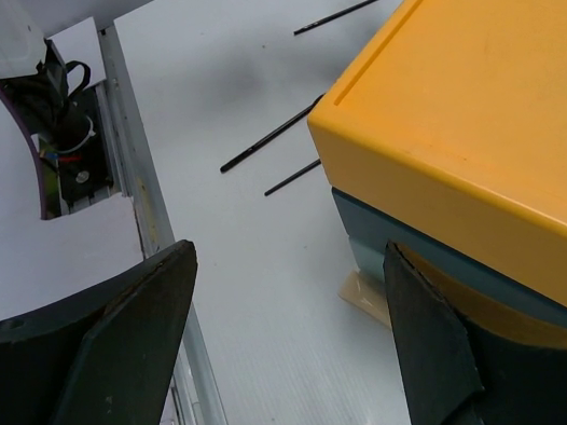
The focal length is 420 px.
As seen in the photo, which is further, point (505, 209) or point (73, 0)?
point (73, 0)

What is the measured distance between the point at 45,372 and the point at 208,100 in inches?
22.44

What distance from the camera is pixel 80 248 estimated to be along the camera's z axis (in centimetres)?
53.4

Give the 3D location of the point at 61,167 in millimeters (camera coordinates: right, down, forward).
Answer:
(-306, -62, 599)

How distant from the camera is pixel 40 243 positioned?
55.6 cm

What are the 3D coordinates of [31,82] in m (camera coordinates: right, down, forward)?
(-0.291, -0.150, 0.498)

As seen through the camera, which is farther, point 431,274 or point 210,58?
point 210,58

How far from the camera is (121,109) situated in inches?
25.51

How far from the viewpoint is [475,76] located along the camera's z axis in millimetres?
212

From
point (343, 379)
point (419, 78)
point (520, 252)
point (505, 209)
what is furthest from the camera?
point (343, 379)

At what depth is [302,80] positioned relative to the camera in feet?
1.875

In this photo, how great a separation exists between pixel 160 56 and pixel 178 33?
53mm

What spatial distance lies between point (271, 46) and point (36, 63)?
0.304m

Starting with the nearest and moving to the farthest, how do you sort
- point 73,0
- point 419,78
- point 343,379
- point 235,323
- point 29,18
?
point 419,78 → point 343,379 → point 235,323 → point 29,18 → point 73,0

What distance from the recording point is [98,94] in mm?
672

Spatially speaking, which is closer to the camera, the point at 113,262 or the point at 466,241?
the point at 466,241

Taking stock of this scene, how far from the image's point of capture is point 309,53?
0.593 meters

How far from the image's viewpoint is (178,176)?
55.0 cm

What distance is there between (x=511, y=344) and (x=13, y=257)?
2.057 ft

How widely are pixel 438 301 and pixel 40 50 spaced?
544mm

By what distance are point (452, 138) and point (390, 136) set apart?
0.030 meters

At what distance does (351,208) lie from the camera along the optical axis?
0.293 m

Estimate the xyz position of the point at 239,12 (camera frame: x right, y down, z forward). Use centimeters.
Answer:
(-7.1, -32.5, 68.2)
